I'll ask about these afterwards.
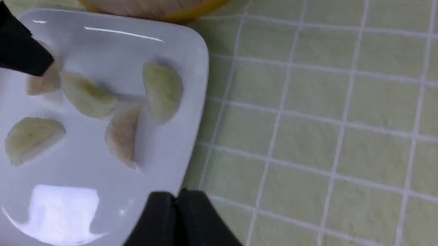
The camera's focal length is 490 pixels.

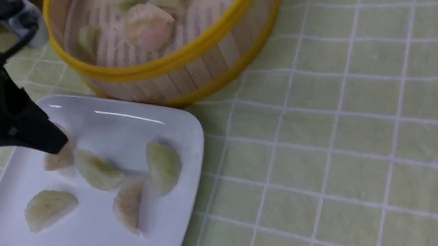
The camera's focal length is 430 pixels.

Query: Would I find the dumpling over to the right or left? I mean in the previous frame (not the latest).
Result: left
